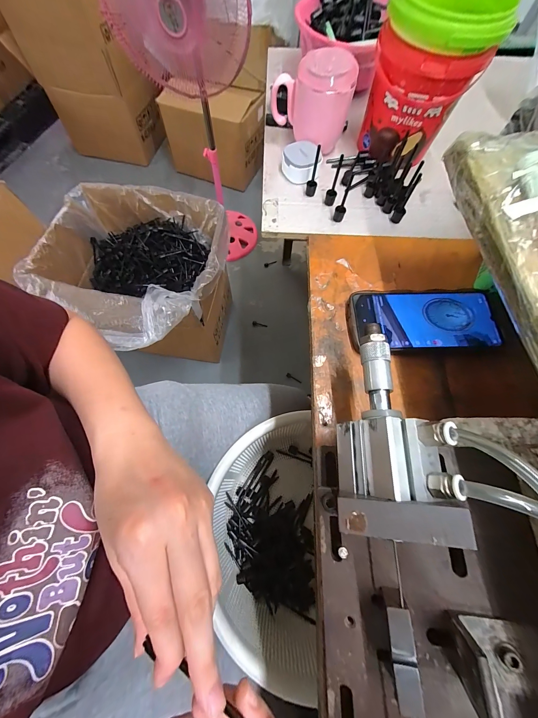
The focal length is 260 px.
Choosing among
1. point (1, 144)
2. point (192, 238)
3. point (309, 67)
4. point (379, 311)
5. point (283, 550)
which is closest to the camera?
point (379, 311)

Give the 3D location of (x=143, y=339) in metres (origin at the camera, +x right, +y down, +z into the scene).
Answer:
(-0.283, -0.043, 0.578)

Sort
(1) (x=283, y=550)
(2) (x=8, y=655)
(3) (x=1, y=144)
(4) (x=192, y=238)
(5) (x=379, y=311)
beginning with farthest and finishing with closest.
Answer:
(3) (x=1, y=144) → (4) (x=192, y=238) → (1) (x=283, y=550) → (5) (x=379, y=311) → (2) (x=8, y=655)

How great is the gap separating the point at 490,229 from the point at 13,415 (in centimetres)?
36.3

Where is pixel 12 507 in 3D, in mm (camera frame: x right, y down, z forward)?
(-175, 101, 173)

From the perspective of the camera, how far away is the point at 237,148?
4.057ft

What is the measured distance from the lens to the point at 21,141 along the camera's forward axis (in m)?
1.442

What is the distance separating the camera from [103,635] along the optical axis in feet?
0.885

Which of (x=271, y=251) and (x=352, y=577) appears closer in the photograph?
(x=352, y=577)

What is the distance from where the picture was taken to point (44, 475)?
18.9 centimetres

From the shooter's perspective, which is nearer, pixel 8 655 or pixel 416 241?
pixel 8 655

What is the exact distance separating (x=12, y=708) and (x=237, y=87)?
1694 mm

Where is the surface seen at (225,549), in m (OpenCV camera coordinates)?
(-0.075, 0.326, 0.443)

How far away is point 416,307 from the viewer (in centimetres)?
31.0

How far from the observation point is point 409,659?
159mm

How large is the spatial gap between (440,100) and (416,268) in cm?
20.5

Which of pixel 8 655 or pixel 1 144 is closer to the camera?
pixel 8 655

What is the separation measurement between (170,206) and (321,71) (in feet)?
1.873

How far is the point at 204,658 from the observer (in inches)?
5.17

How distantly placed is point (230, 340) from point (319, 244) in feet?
2.586

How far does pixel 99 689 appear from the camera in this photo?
0.884ft

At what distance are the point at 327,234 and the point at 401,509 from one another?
33.9 cm

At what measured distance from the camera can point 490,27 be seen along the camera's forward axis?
0.281 meters
